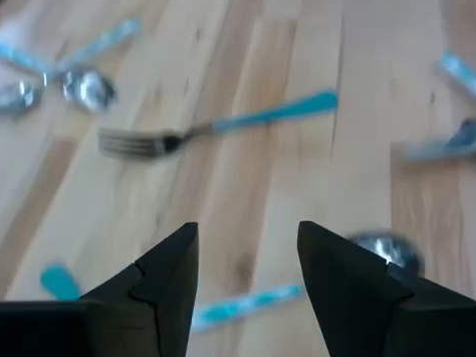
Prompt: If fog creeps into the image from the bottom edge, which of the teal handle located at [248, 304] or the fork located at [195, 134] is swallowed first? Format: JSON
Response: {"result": "the teal handle"}

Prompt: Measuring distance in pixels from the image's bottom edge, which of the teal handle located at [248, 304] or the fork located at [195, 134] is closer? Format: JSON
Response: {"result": "the teal handle"}

